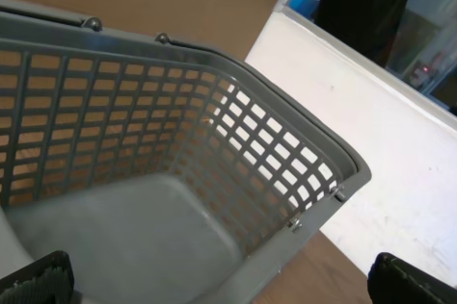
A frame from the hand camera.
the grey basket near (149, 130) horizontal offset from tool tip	10.8 cm to the left.
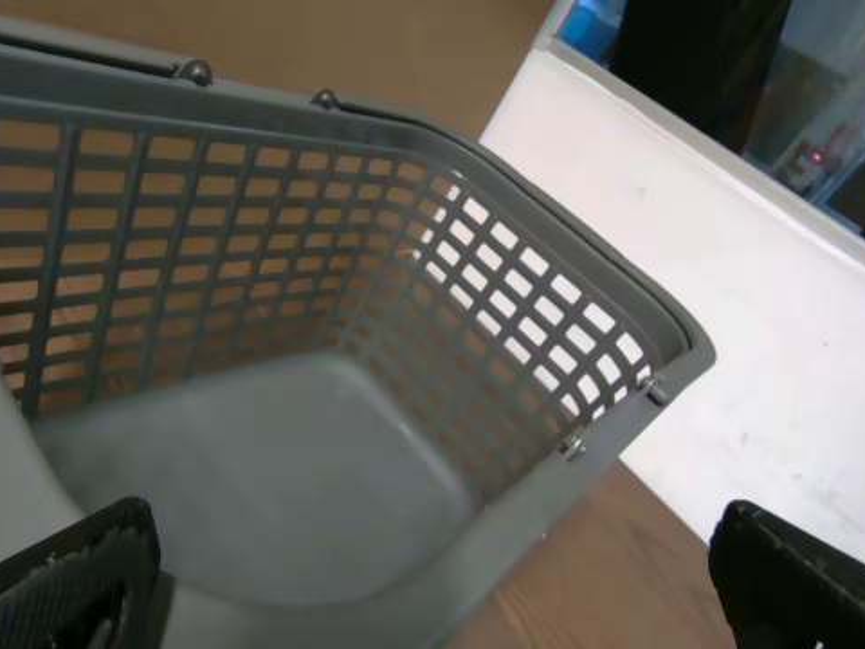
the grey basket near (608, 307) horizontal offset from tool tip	13.5 cm to the right.
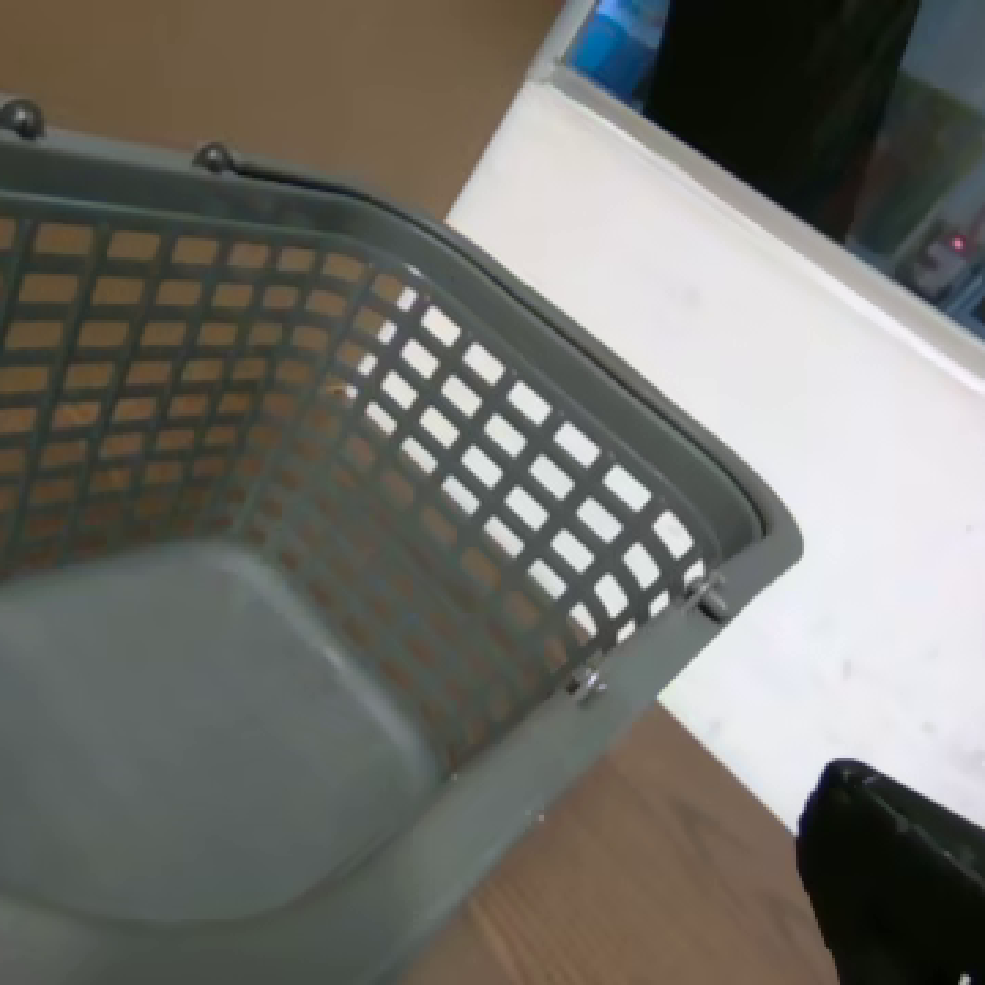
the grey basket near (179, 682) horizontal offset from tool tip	10.7 cm to the left.
